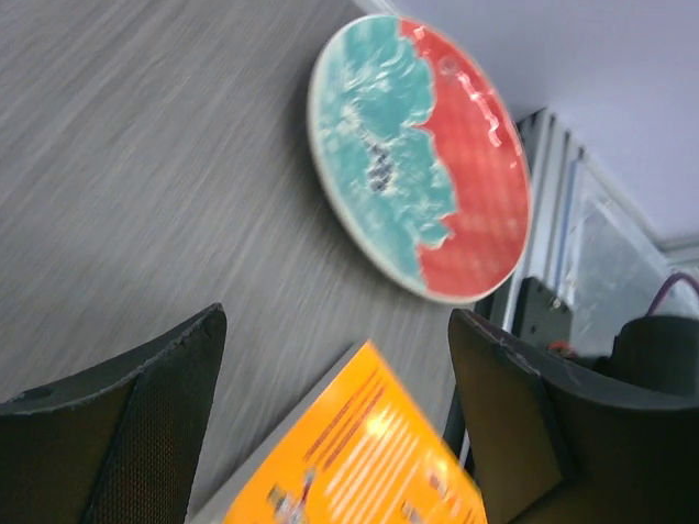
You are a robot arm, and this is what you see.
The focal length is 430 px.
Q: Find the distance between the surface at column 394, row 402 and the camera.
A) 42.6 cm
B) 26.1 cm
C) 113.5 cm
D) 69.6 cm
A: B)
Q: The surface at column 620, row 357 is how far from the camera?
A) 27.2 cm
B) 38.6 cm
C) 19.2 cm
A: A)
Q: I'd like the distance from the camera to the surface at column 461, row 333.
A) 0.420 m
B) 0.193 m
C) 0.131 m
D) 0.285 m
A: C)
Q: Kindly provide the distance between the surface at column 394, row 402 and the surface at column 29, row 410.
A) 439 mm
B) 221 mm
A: B)
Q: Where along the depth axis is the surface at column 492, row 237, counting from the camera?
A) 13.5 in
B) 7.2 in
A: A)
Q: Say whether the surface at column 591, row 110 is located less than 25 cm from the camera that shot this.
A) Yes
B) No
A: B)
